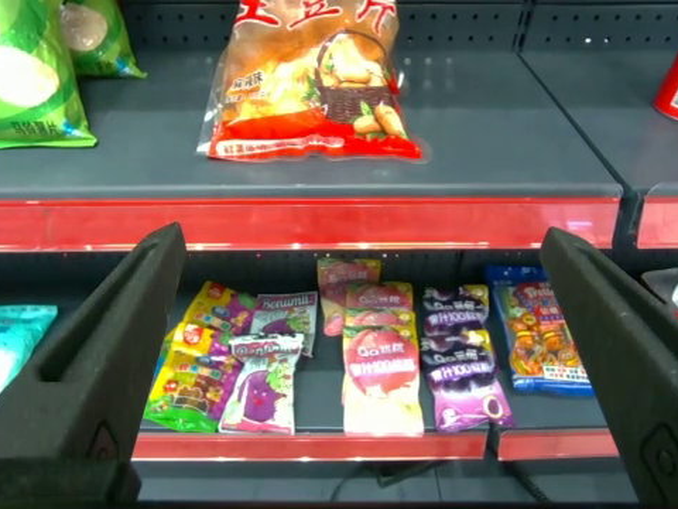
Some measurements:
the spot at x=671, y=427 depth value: 3.1 in
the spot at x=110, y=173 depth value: 14.4 in
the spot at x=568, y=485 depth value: 37.8 in
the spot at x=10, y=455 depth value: 2.5 in
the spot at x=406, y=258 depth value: 31.9 in
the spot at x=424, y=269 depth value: 32.3 in
